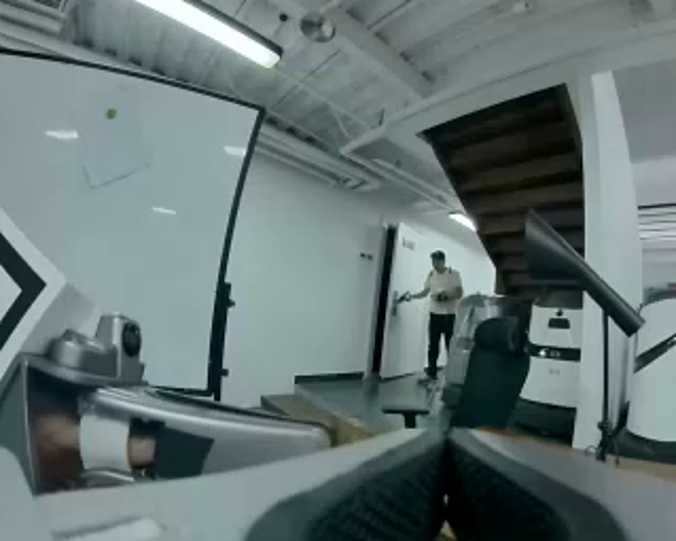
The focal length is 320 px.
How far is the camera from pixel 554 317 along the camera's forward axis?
1.937m

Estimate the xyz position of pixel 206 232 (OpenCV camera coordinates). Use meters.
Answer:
(-0.403, -0.113, 1.008)

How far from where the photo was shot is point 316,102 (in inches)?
111.79

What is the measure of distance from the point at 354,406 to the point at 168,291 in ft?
7.683

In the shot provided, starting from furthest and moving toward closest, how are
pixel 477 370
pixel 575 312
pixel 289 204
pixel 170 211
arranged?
pixel 289 204, pixel 575 312, pixel 477 370, pixel 170 211

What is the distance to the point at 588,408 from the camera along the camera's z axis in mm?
1161

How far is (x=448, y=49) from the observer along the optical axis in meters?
1.851

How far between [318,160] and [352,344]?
217.1cm

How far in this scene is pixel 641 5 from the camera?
90.7 cm

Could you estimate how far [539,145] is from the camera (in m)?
2.049

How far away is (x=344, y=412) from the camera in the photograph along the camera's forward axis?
266.0cm

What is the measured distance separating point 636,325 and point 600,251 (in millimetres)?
1127

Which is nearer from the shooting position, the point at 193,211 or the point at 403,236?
the point at 193,211

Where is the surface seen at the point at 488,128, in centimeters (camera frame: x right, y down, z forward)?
(114.2, -116.7, 223.6)

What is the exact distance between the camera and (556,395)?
5.945ft

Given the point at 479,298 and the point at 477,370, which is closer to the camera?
the point at 477,370

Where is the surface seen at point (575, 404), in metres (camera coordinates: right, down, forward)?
(1.557, 0.957, 1.680)

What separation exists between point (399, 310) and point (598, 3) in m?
3.863

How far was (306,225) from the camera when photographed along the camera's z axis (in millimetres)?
3655

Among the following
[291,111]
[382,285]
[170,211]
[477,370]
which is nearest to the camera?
[170,211]

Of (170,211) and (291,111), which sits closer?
(170,211)

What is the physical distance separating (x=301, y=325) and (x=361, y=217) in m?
1.502

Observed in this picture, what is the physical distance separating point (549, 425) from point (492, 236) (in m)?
1.977
